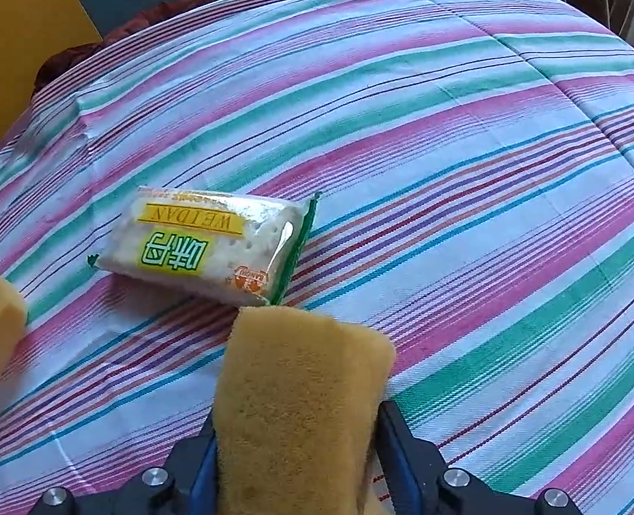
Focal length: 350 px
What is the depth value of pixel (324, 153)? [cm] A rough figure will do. 18
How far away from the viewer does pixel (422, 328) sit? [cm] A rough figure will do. 13
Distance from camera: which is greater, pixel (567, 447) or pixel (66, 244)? pixel (66, 244)
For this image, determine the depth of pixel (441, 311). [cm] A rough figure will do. 13
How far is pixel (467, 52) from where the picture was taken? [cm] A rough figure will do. 21
